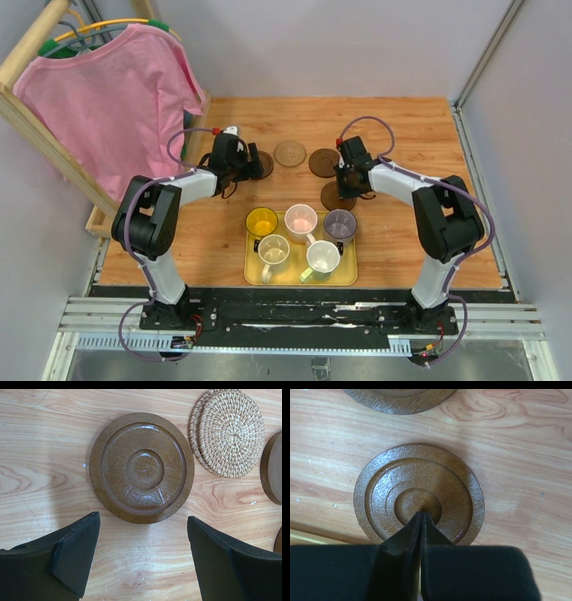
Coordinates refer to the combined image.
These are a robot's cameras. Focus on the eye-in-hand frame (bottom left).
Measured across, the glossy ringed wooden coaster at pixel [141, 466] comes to 4.2 inches.
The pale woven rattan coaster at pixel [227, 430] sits 7.7 inches from the camera.
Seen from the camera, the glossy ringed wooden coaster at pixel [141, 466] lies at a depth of 6.8 inches.
